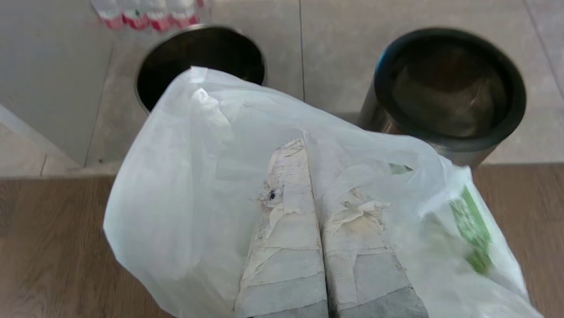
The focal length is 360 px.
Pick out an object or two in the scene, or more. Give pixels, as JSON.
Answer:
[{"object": "white trash bag", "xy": [190, 193]}]

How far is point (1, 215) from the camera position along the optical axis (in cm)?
79.3

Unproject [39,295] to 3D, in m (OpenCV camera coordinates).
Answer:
(-0.505, 0.284, 0.718)

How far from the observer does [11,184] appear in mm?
827

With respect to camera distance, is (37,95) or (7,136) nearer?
(37,95)

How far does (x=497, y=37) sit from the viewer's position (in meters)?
0.955

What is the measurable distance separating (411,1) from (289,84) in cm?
45.2

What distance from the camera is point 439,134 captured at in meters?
0.481

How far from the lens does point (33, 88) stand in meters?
0.678

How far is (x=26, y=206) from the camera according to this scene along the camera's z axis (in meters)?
0.800

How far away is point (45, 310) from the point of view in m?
0.706

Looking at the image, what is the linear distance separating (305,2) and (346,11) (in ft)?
0.403

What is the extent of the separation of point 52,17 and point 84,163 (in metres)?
0.319

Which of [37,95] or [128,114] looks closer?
[37,95]

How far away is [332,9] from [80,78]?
68.9cm

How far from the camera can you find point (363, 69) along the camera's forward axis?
0.925 metres

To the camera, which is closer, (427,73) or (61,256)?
(427,73)

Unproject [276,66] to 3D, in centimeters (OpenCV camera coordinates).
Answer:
(-1.5, -24.2, 93.8)
